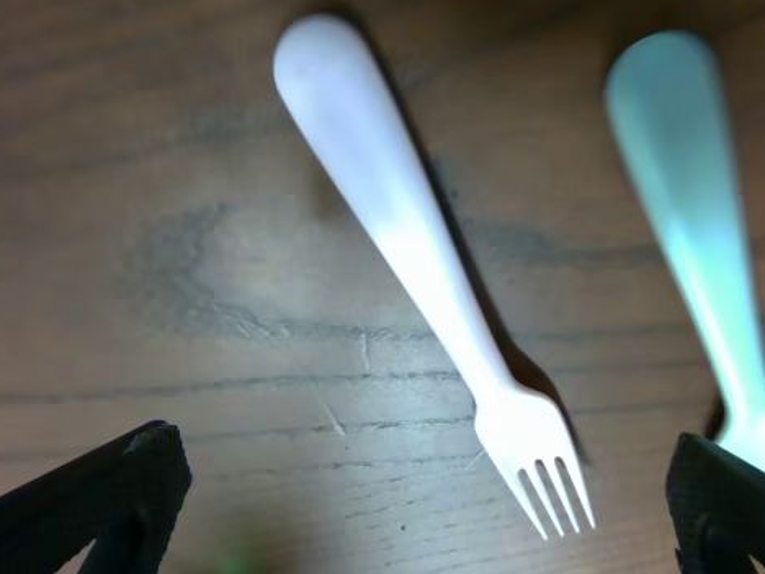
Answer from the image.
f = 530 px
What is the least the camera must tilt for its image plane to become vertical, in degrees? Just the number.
63

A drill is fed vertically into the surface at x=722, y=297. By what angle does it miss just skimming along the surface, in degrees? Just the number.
84

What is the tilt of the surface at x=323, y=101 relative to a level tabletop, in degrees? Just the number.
7

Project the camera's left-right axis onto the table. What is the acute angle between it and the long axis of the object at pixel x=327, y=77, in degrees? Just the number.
62

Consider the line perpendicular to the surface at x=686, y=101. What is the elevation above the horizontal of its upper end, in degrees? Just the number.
75

